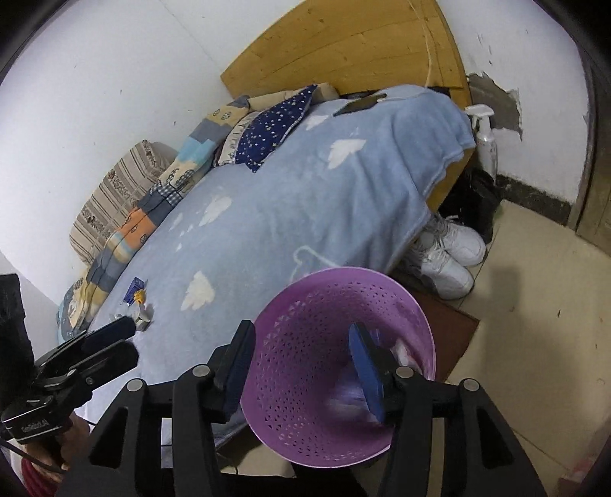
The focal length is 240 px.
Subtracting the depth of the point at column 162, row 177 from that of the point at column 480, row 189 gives -0.501 meters.
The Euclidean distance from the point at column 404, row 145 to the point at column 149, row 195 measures 1.062 meters.
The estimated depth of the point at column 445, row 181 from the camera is 0.388 meters.
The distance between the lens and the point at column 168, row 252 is 0.640 meters.
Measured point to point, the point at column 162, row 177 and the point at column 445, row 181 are 1.129 meters apart.
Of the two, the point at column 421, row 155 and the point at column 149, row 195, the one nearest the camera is the point at column 421, row 155.
